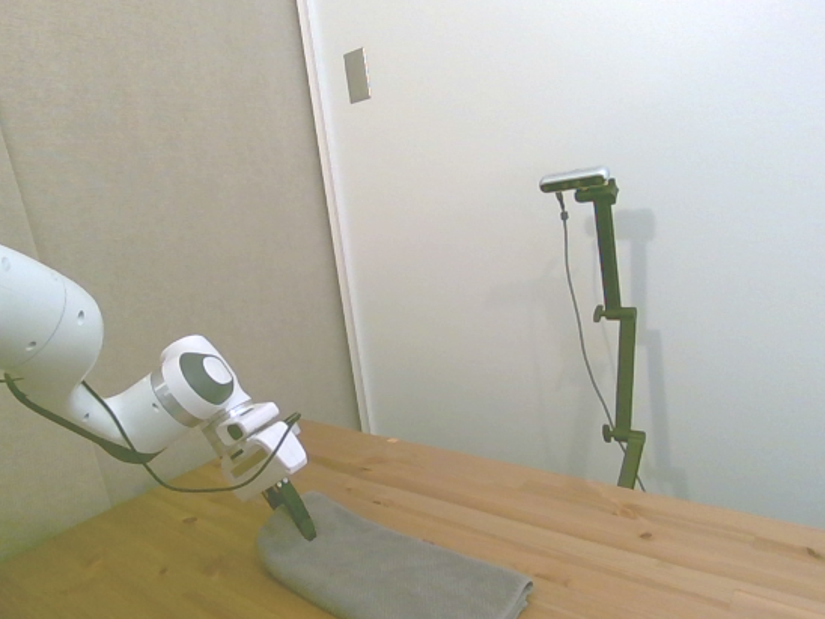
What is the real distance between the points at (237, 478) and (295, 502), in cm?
11.5
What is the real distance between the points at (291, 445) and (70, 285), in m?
0.355
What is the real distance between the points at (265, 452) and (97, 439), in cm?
21.6
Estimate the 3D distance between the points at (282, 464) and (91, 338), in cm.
31.4
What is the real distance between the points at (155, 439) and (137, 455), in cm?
3.5
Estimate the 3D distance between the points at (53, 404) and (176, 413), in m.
0.154
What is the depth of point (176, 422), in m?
0.781
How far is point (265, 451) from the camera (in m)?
0.840
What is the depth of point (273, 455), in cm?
82.5
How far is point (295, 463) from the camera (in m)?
0.818
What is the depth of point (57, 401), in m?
0.650
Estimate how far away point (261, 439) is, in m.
0.816
